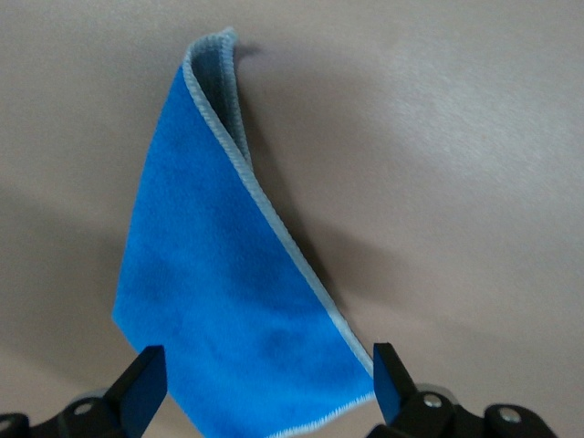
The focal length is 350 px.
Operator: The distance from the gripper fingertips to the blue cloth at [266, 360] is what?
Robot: 0.044 metres
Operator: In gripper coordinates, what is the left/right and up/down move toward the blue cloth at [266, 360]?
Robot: 0.005 metres left, 0.025 metres down
